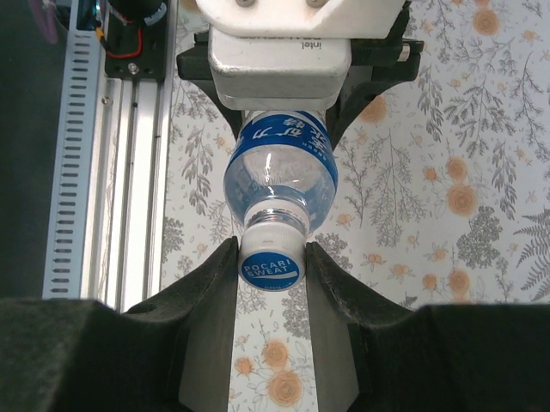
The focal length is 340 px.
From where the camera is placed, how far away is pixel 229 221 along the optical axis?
410 mm

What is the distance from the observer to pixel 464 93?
46.0 cm

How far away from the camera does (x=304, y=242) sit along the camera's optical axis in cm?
14.9

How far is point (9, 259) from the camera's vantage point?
1.245 feet

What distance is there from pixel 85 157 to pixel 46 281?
14.9 centimetres

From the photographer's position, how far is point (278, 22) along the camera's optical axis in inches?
3.61

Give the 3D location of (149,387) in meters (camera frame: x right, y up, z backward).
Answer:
(-0.020, -0.029, -0.054)

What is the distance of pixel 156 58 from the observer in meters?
0.413

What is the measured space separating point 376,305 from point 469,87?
492 millimetres

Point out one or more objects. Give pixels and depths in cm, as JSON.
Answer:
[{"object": "slotted aluminium rail", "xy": [113, 154], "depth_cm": 40.4}, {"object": "bottle", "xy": [279, 168], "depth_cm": 16.8}, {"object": "white cap", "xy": [272, 255], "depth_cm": 13.7}]

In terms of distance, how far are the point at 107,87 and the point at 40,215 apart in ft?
0.564

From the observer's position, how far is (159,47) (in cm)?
41.5

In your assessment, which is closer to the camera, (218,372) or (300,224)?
(218,372)

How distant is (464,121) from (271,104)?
433 mm

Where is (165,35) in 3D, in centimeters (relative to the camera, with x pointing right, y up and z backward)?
(-13.9, 21.1, -41.8)

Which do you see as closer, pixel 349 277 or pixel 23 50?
pixel 349 277

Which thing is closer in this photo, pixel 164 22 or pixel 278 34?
pixel 278 34

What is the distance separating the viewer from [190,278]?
3.85 inches
